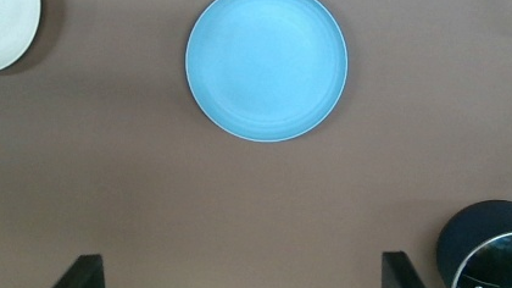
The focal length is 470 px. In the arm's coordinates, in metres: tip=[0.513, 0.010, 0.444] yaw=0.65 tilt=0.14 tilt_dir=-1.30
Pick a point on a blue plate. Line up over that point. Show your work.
Blue plate: pixel (266, 49)
Where the gripper would land: (281, 48)
Gap right in the picture ≈ -0.021 m
Gap up in the picture ≈ -0.001 m
Picture right, in the arm's axes = (cos(yaw), sin(yaw)) = (cos(0.65), sin(0.65)) = (0.796, 0.605)
Picture up, in the arm's axes = (-sin(yaw), cos(yaw)) = (-0.605, 0.796)
Move = gap right × picture right + gap up × picture up = -0.021 × (0.796, 0.605) + (-0.001) × (-0.605, 0.796) = (-0.016, -0.014) m
Target = tip + move = (0.513, 0.010) + (-0.016, -0.014) = (0.497, -0.004) m
Length of the move = √((-0.016)² + (-0.014)²) = 0.021 m
Lined up before moving (within 0.02 m)? 0.021 ≥ 0.02, so no
